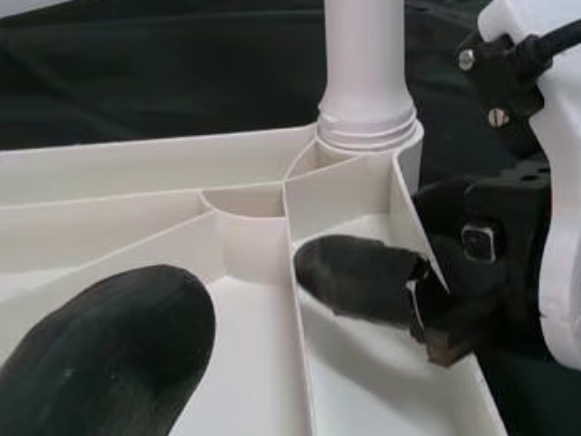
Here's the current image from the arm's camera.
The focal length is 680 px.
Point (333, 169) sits 30 centimetres from the camera.
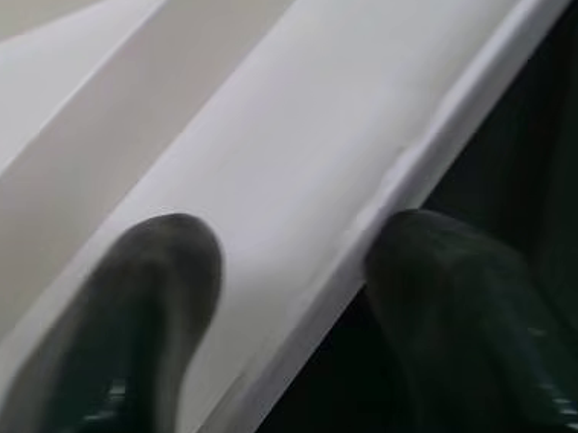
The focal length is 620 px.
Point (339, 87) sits 15 centimetres from the camera.
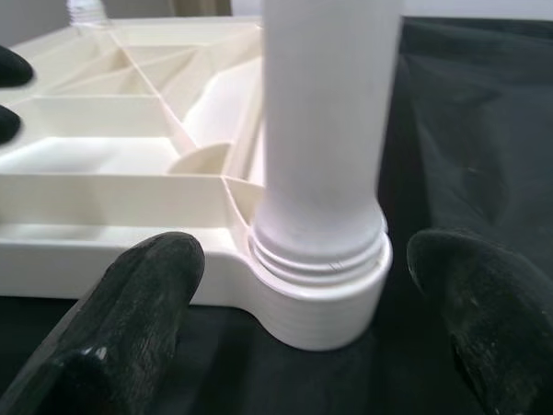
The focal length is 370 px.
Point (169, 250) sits 8 centimetres from the camera.
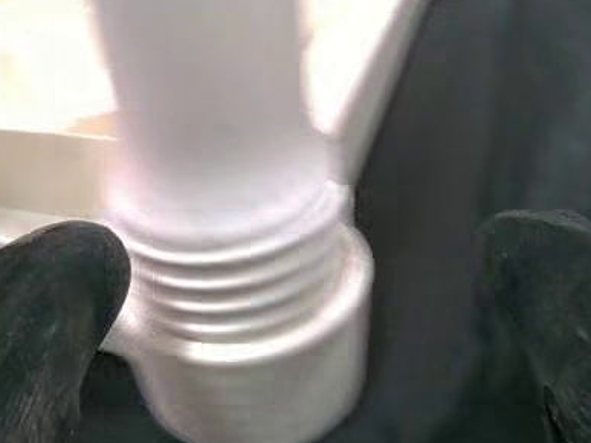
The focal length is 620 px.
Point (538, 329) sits 9 centimetres from the camera.
